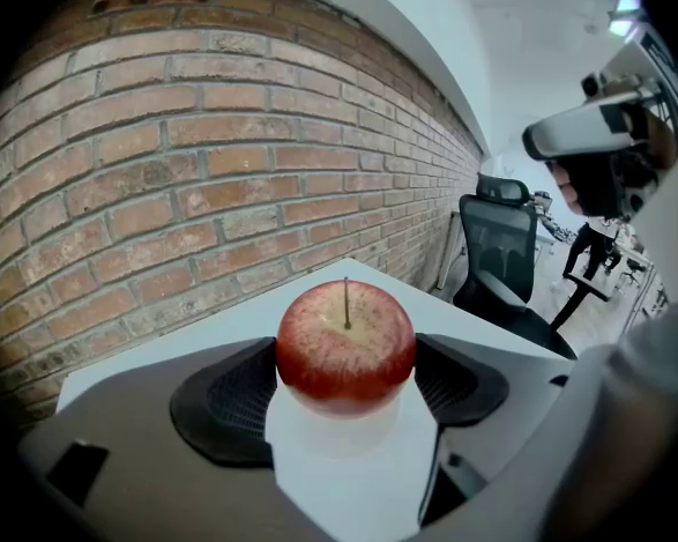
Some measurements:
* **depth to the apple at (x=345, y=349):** 0.064 metres
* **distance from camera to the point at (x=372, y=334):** 0.067 metres
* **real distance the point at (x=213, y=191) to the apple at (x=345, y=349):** 0.315 metres
